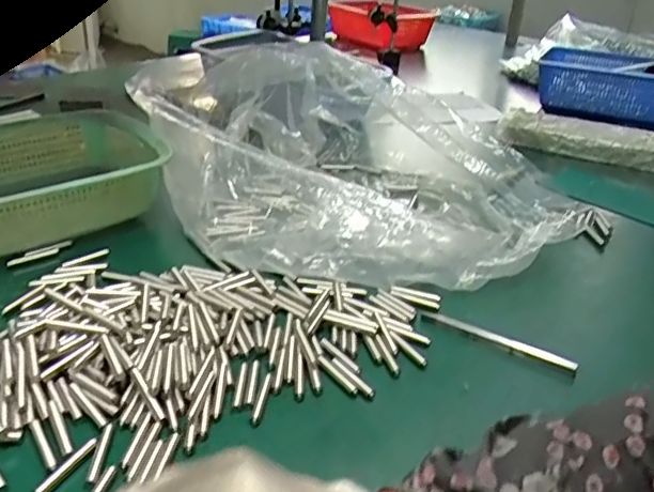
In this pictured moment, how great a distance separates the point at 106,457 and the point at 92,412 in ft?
0.147

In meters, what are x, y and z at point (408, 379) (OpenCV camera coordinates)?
(0.066, 0.108, 0.487)

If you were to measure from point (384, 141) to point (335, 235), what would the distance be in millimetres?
396

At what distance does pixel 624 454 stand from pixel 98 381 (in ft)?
1.161

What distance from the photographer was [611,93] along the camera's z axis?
1308mm

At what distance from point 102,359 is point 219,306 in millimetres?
119

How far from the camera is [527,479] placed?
23.0cm

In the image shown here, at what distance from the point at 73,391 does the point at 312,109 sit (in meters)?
0.535

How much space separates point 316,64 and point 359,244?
336mm

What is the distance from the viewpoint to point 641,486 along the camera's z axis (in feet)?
0.748

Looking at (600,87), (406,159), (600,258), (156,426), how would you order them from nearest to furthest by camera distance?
(156,426) < (600,258) < (406,159) < (600,87)

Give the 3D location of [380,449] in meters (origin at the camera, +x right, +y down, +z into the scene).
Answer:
(0.038, 0.143, 0.420)

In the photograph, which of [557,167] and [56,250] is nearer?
[56,250]

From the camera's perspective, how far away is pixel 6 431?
403mm

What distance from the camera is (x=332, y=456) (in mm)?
414

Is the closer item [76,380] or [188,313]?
[76,380]

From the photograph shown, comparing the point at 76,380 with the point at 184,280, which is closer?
the point at 76,380

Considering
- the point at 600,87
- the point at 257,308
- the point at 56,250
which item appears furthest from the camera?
the point at 600,87

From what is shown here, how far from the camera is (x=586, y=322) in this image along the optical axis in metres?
0.641

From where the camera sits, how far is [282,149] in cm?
89.3

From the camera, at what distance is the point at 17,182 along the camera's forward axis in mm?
782

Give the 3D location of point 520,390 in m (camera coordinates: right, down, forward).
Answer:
(0.160, 0.119, 0.493)

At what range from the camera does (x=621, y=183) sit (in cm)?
99.5
